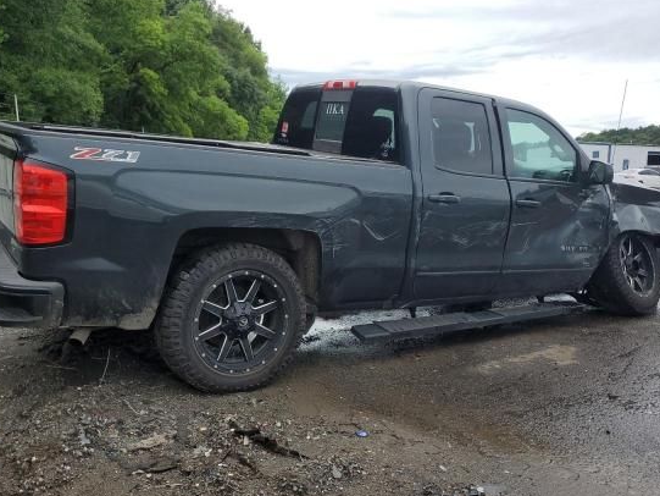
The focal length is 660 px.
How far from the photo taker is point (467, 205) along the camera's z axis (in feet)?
15.6

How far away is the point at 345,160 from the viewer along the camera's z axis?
428 centimetres

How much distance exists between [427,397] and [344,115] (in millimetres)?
2225

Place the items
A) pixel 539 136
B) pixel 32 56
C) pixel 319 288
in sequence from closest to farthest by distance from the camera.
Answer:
pixel 319 288
pixel 539 136
pixel 32 56

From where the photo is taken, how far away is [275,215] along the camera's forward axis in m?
3.90

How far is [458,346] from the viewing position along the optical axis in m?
5.37

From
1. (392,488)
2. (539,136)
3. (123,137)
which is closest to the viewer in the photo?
(392,488)

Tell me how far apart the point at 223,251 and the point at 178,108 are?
34.8m

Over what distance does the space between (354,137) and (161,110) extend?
32854mm

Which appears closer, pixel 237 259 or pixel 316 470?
pixel 316 470

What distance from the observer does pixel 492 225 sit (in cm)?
496

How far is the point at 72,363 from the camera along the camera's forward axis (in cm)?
418

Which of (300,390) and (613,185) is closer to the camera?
(300,390)

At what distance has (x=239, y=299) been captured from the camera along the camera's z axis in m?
3.92

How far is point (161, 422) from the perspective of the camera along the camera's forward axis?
3.48 meters

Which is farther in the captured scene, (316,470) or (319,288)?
(319,288)

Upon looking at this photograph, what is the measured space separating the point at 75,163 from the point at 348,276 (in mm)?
1850

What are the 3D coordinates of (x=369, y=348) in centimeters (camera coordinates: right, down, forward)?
(31, 80, 524)

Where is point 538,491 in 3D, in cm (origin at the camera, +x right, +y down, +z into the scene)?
(99, 115, 314)

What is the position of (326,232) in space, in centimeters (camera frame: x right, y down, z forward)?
(-2, -10, 414)

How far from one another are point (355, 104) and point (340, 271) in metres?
1.43

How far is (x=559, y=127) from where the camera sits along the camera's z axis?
18.4 feet

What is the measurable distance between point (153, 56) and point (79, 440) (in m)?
33.2
